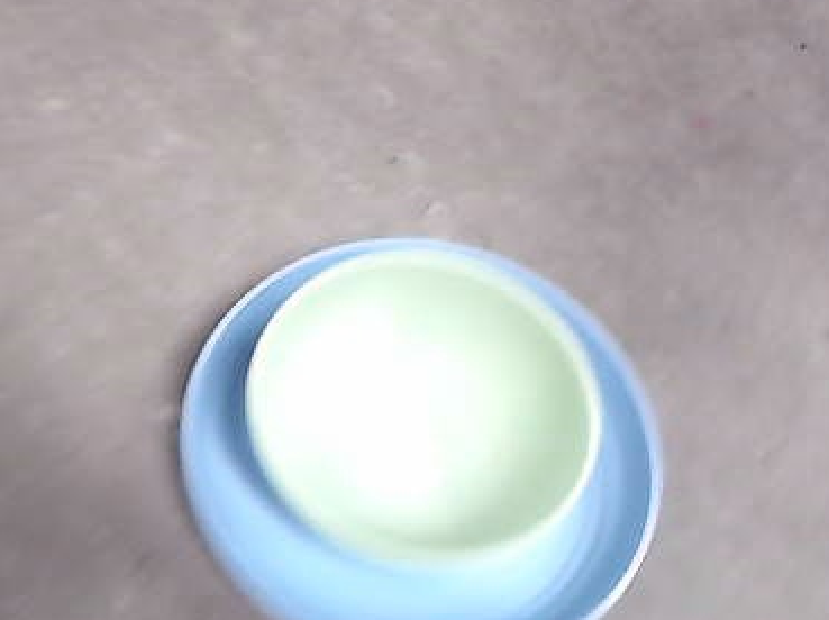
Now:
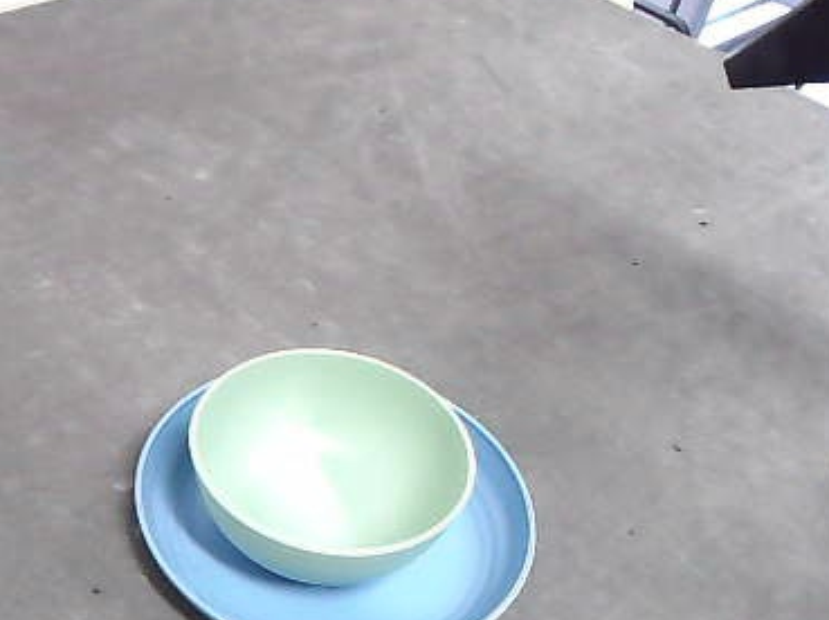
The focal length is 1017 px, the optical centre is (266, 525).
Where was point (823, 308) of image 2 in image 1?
out of view
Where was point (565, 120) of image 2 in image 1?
out of view
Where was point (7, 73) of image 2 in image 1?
out of view
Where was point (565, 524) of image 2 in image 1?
[687, 450]
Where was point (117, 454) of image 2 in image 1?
[160, 367]
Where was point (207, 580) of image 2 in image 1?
[270, 550]
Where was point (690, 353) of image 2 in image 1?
out of view
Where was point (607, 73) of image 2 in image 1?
out of view
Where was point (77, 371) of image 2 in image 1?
[103, 244]
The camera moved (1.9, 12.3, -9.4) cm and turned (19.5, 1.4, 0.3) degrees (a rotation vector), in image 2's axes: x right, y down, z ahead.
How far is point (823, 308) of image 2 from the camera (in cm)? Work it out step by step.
Match in image 1: out of view, so can't triangulate
Depth ~ 70.8 cm
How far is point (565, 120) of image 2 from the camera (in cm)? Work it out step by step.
Match in image 1: out of view, so can't triangulate
Depth ~ 84.7 cm
